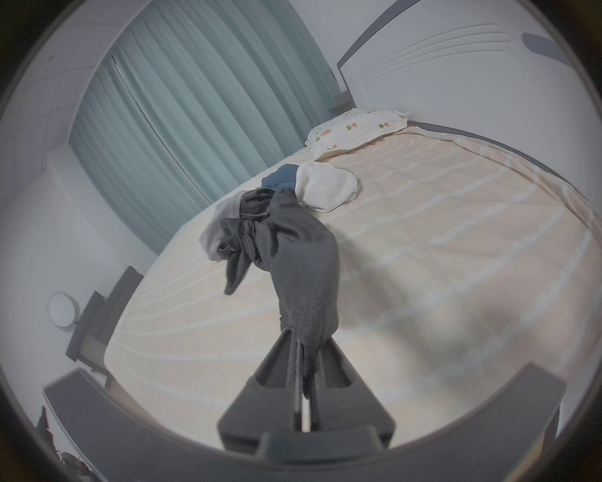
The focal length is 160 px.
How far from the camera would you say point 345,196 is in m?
0.34

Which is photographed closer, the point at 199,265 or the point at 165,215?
the point at 199,265

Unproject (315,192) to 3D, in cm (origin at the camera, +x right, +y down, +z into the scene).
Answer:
(3.3, -10.8, 34.9)

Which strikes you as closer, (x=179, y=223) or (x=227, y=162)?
(x=227, y=162)

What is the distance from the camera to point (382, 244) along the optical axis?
0.759 feet

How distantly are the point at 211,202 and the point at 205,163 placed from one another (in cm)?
45.8

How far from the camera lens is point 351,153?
0.56 meters

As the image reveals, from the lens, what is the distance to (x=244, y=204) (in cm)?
45.0

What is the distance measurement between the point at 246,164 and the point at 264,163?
0.18m

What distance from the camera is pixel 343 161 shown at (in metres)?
0.53

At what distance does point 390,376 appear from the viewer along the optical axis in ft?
0.38

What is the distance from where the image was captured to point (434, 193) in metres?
0.24

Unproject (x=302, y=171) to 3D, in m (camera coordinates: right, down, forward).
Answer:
(0.005, -0.151, 0.337)

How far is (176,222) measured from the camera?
72.10 inches

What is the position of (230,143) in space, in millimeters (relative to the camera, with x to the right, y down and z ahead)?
(-664, -918, 1321)

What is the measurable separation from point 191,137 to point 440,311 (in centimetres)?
195.8

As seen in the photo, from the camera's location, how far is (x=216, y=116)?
114.5cm

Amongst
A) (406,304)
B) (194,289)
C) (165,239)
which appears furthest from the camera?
(165,239)

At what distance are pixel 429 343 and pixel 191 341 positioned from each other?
1.369ft

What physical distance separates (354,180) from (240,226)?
29.5 cm

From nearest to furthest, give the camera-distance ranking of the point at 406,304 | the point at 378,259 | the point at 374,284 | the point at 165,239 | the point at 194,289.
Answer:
the point at 406,304
the point at 374,284
the point at 378,259
the point at 194,289
the point at 165,239

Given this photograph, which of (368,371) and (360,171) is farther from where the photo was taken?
(360,171)

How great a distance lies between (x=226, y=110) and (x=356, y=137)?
1.29 m
